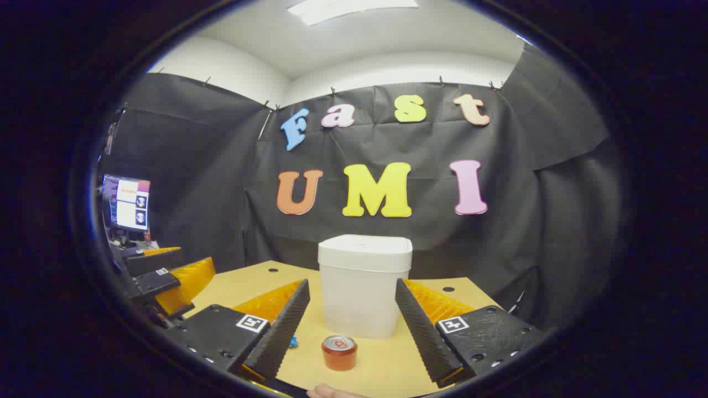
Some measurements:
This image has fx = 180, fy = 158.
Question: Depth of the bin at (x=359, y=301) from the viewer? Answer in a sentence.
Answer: The scene depth at the bin at (x=359, y=301) is 33.2 cm.

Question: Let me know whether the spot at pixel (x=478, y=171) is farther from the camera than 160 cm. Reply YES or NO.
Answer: NO

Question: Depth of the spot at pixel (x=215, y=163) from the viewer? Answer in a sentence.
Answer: The spot at pixel (x=215, y=163) is at a depth of 82.4 cm.

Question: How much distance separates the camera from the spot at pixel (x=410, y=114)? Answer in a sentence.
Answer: Along the camera's viewing axis, the spot at pixel (x=410, y=114) is 87.8 cm out.

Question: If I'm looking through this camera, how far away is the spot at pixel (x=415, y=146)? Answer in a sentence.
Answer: Along the camera's viewing axis, the spot at pixel (x=415, y=146) is 85.9 cm out.

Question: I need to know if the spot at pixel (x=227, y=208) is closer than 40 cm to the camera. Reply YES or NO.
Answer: NO

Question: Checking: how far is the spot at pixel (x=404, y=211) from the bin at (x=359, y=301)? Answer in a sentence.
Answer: The vector from the spot at pixel (x=404, y=211) to the bin at (x=359, y=301) has a length of 58.3 cm.

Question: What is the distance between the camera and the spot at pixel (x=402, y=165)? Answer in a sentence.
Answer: From the viewpoint of this photo, the spot at pixel (x=402, y=165) is 85.8 cm away.

